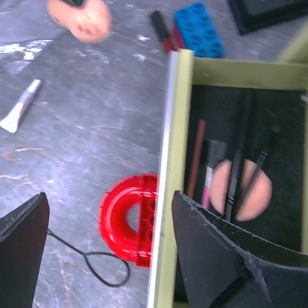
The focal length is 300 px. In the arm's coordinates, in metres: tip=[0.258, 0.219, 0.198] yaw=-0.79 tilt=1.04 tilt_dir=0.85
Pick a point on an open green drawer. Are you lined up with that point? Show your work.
Open green drawer: at (169, 173)
Where the gripper would land, going straight down: (132, 206)
Error right in the picture ≈ 0.037 m
Error up in the picture ≈ 0.026 m
Picture right, in the arm's axes = (cos(yaw), sin(yaw)) = (cos(-0.79), sin(-0.79)) = (0.704, -0.710)
Picture up, in the arm's axes = (-sin(yaw), cos(yaw)) = (0.710, 0.704)
Move = error right · picture right + error up · picture up = 0.037 · (0.704, -0.710) + 0.026 · (0.710, 0.704) = (0.045, -0.008) m
New position = tip + move = (0.258, 0.219) + (0.045, -0.008) = (0.303, 0.211) m
Length of the move = √(0.045² + (-0.008)²) = 0.046 m
Lined up (within 0.02 m)? 0.046 ≥ 0.02, so no
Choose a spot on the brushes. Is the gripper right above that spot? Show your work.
Brushes: at (240, 152)
Where the gripper would land, going straight down: (132, 206)
Error right in the picture ≈ 0.108 m
Error up in the picture ≈ 0.049 m
Picture right, in the arm's axes = (cos(yaw), sin(yaw)) = (cos(-0.79), sin(-0.79)) = (0.704, -0.710)
Picture up, in the arm's axes = (-sin(yaw), cos(yaw)) = (0.710, 0.704)
Move = error right · picture right + error up · picture up = 0.108 · (0.704, -0.710) + 0.049 · (0.710, 0.704) = (0.111, -0.042) m
New position = tip + move = (0.258, 0.219) + (0.111, -0.042) = (0.369, 0.177) m
Length of the move = √(0.111² + (-0.042)²) = 0.119 m
Lined up (within 0.02 m)? 0.119 ≥ 0.02, so no
